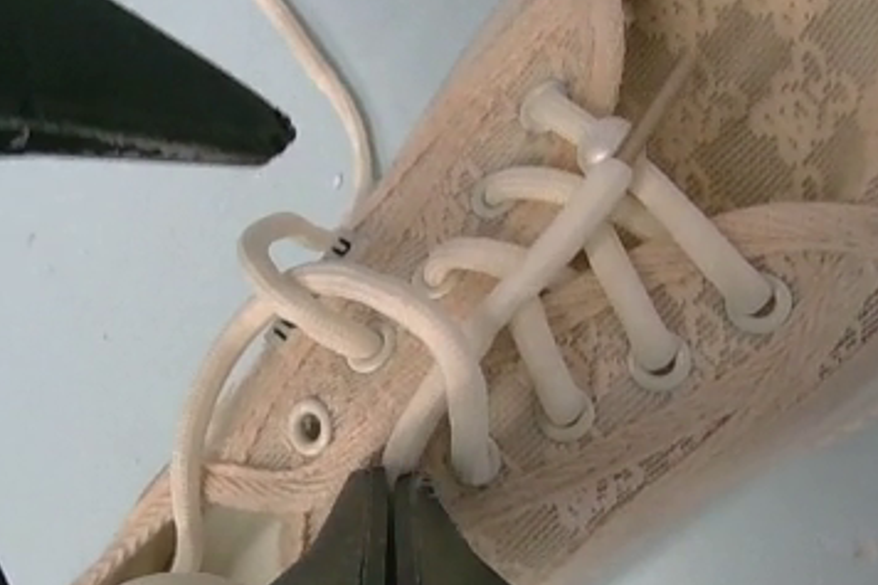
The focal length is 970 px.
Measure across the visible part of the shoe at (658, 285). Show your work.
True size ≈ 8.3 cm
Edges: (456, 71), (807, 442)
Size in the image = √((807 - 456)² + (442 - 71)²) = 511 px
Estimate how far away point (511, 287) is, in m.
0.144
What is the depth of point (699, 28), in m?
0.153
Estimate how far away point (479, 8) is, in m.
0.216
